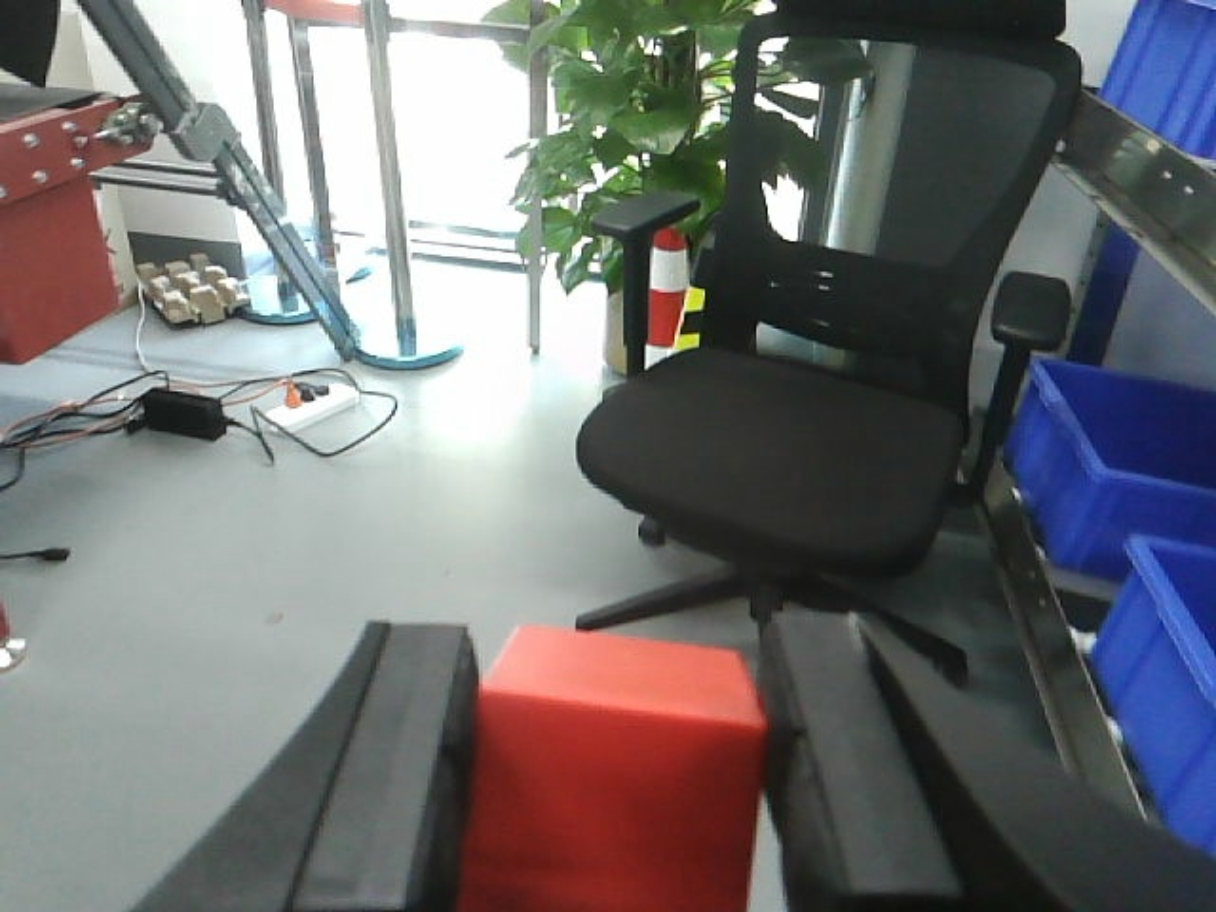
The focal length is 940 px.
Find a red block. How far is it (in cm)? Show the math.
Location: (618, 774)
Opposite edges: (476, 766), (759, 795)
Size in the image = √((759 - 476)² + (795 - 766)²) = 284 px
Actual size ≈ 2.9 cm
Depth = focal length × actual size / size in the image = 940 × 2.9 / 284 = 9.6 cm
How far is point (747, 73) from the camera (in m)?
1.447
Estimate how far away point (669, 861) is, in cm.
9.7
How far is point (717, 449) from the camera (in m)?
1.255
